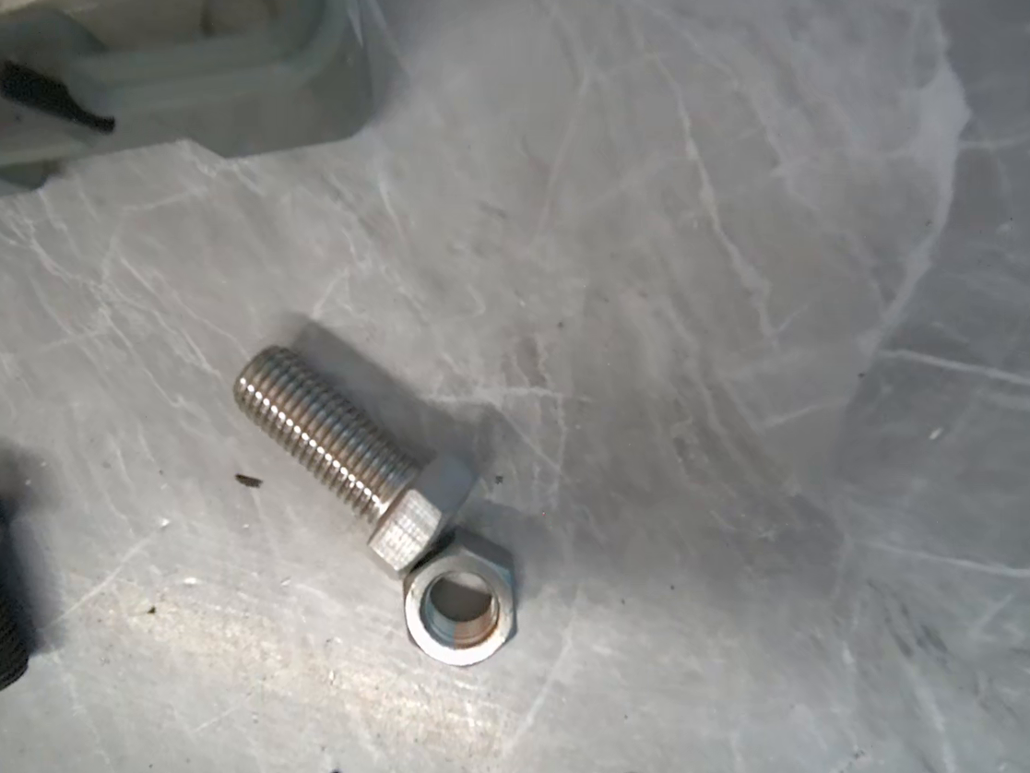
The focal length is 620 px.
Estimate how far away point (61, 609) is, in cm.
14.8
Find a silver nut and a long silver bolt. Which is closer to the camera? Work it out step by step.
Silver nut: pixel (464, 582), depth ~ 14.2 cm
Long silver bolt: pixel (408, 498), depth ~ 11.7 cm
Compare the depths: 11.7 < 14.2
Closer to the camera: long silver bolt
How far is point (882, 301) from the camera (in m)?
0.129
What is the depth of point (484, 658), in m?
0.134
